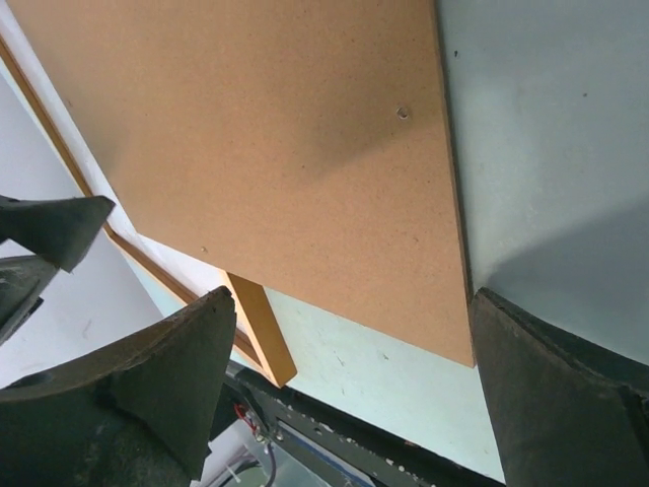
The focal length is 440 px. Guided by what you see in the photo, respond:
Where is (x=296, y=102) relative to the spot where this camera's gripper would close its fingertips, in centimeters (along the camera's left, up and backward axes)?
(1.9, 6.7, -0.6)

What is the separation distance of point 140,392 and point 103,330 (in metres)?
0.88

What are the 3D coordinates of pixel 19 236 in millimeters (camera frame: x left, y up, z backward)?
(240, 5, -361)

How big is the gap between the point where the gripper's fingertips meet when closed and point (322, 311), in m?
0.12

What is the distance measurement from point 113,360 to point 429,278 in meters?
0.10

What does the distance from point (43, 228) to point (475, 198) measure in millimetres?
351

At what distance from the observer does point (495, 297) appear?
0.13 metres

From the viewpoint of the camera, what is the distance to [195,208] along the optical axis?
0.28m

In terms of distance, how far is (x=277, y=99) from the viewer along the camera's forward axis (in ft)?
0.53

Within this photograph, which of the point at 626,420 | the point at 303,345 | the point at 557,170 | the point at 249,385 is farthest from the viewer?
the point at 249,385

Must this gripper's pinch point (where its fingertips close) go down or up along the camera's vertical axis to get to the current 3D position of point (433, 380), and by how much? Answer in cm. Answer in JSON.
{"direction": "down", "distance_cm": 4.9}

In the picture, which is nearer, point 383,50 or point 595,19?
point 595,19

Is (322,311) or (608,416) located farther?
(322,311)

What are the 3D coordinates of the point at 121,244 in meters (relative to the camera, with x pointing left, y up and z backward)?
(0.282, -0.001, -0.628)

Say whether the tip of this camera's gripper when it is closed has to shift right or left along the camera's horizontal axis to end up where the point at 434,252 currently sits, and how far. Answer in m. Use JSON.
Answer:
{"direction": "right", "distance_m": 0.028}

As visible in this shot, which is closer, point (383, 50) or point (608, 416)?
point (608, 416)

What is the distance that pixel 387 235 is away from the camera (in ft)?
0.52

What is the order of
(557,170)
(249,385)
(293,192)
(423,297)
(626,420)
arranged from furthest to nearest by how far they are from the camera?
(249,385)
(293,192)
(423,297)
(557,170)
(626,420)

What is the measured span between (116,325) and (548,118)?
91.7 cm

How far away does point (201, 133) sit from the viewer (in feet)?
0.73

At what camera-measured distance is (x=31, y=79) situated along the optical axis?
1.713 feet

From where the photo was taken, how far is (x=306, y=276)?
0.22 m

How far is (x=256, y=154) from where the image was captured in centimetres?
19.4

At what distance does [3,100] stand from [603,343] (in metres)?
0.99

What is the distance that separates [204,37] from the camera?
0.586 feet

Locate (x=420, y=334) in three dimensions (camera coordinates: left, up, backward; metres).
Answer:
(-0.040, -0.038, -0.181)

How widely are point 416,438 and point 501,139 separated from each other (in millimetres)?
205
